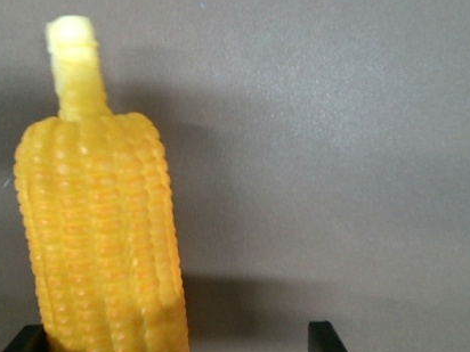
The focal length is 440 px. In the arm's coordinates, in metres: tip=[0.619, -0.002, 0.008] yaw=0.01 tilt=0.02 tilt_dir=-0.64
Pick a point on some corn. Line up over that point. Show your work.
Corn: at (90, 174)
Where the gripper would land: (180, 328)
Offset right in the image ≈ -0.022 m
Offset up in the image ≈ 0.062 m
Image right, in the arm's axes = (cos(yaw), sin(yaw)) = (cos(0.01), sin(0.01)) = (1.000, 0.010)
Image up, in the arm's axes = (-sin(yaw), cos(yaw)) = (-0.010, 1.000)
Move = offset right · image right + offset up · image up = -0.022 · (1.000, 0.010) + 0.062 · (-0.010, 1.000) = (-0.023, 0.062) m
New position = tip + move = (0.619, -0.002) + (-0.023, 0.062) = (0.596, 0.060) m
Length of the move = √((-0.023)² + 0.062²) = 0.066 m
Lined up before the move (within 0.02 m)? 0.066 ≥ 0.02, so no
